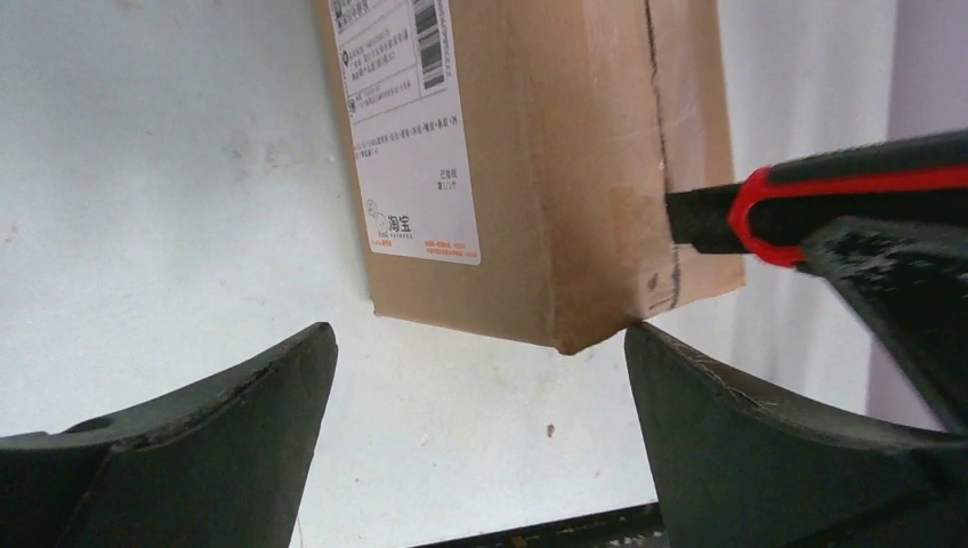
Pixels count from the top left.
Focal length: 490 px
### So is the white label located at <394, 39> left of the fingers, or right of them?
Left.

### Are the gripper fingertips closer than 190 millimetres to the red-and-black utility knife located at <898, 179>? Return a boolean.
True

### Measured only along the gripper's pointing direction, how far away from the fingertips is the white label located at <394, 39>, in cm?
Roughly 7.0 centimetres.

